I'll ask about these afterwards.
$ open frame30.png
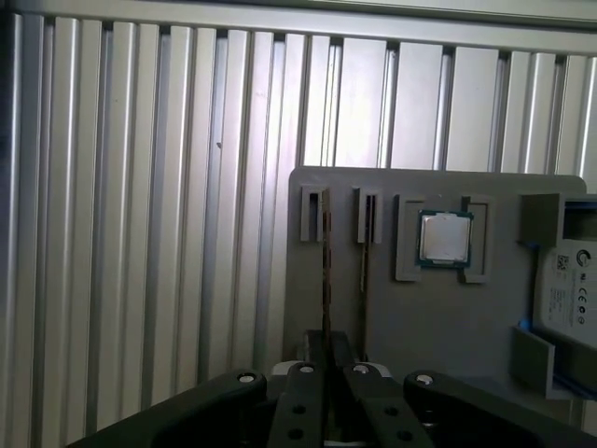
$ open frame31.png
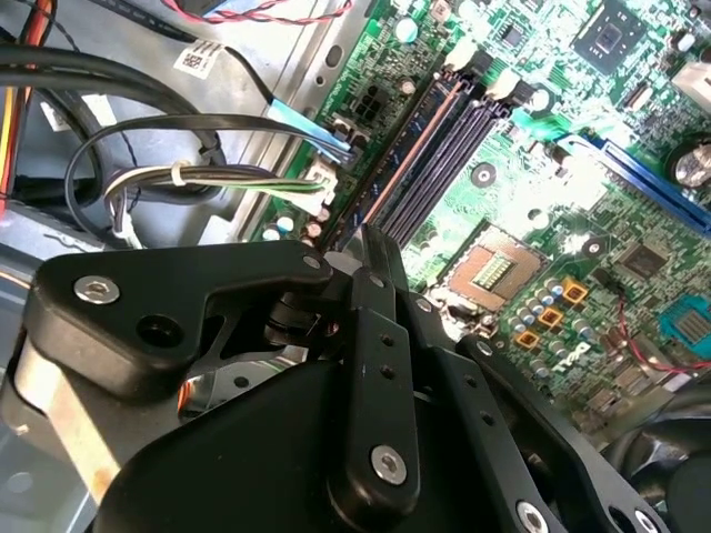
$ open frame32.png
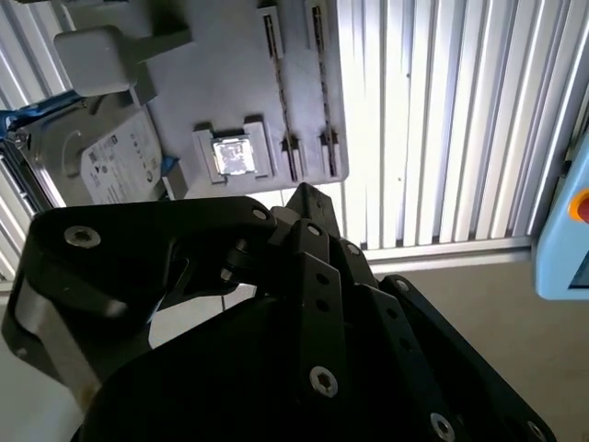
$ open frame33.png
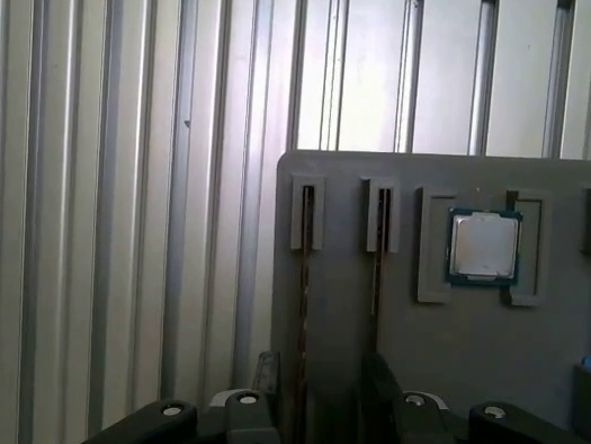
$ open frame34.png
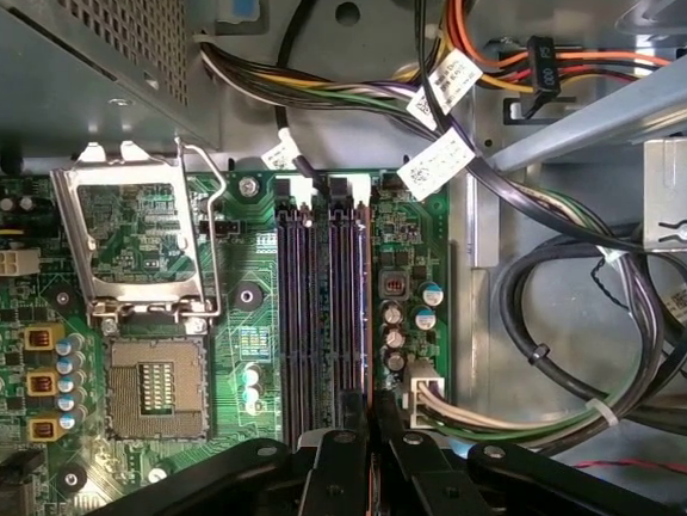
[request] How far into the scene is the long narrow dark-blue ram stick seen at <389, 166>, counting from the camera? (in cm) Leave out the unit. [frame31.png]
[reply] 18
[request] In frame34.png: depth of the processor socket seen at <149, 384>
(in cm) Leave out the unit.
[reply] 19
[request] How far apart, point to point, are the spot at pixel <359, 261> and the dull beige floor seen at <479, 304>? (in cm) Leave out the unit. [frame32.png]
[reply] 42
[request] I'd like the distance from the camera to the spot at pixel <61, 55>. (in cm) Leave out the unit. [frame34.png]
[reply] 9
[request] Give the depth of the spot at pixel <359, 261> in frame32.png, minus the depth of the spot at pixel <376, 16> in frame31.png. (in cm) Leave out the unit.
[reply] -6
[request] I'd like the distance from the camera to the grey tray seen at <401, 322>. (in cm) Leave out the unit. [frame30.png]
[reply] 26
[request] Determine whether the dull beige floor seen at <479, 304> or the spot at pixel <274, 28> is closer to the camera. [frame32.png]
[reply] spot at pixel <274, 28>
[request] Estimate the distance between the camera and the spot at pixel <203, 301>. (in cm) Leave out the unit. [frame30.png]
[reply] 26
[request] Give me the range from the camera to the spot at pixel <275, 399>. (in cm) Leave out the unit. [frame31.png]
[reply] 7
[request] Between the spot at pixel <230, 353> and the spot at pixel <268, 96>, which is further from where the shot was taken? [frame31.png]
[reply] spot at pixel <268, 96>
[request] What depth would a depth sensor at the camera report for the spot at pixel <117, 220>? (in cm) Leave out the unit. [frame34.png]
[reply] 18
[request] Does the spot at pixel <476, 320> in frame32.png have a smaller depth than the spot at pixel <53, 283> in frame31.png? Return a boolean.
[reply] False
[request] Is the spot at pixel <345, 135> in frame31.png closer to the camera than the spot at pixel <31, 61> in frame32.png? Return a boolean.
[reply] True
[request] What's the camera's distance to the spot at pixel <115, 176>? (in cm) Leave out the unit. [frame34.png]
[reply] 16
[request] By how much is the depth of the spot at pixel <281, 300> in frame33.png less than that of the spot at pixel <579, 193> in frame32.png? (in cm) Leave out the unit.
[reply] 9
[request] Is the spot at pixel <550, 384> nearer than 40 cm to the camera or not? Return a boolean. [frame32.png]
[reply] False
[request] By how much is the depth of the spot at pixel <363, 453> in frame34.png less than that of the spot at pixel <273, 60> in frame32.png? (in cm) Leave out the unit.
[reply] 18
